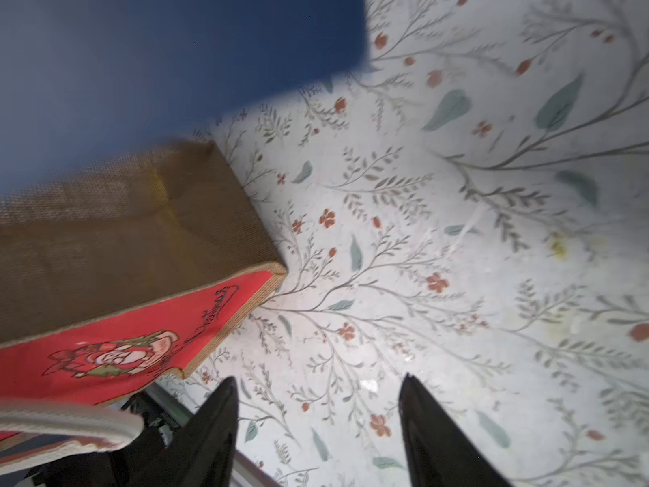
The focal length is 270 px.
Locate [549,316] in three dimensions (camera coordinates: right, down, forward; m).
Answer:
(0.138, 0.042, 0.168)

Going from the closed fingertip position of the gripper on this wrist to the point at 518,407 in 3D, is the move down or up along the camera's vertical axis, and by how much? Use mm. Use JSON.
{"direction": "down", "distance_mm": 50}

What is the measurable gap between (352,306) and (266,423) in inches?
6.87

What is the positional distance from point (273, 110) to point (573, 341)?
0.302 m

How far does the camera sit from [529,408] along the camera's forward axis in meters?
0.175

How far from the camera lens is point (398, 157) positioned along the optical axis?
0.711 ft

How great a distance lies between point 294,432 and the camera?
28.5 cm

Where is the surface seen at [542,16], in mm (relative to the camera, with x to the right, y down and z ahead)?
(135, -130, 166)

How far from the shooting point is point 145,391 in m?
0.462

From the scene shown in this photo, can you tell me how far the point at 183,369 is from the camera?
38.0 centimetres

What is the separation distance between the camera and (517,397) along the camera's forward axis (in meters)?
0.179

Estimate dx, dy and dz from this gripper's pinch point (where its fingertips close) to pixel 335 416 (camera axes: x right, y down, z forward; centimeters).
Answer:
(1.0, 10.1, 16.1)

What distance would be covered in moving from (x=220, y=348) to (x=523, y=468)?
31.2 centimetres

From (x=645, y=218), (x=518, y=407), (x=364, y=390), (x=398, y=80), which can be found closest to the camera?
(x=645, y=218)

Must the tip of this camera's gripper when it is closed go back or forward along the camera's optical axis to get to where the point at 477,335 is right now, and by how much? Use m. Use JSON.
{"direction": "forward", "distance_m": 0.094}

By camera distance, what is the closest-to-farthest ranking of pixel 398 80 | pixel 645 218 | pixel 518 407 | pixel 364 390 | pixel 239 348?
pixel 645 218
pixel 518 407
pixel 398 80
pixel 364 390
pixel 239 348

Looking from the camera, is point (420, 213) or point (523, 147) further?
point (420, 213)

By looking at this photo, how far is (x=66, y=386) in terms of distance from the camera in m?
0.245

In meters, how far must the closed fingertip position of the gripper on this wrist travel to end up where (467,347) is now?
0.142

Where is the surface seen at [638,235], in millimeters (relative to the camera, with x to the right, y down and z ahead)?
(169, -4, 147)

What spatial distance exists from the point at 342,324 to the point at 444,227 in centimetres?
11.8

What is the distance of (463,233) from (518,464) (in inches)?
5.66

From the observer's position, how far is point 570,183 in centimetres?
16.1

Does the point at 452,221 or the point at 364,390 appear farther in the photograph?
the point at 364,390

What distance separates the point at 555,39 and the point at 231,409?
0.247 metres

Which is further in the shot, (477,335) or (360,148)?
(360,148)

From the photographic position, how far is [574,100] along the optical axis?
15.9 cm
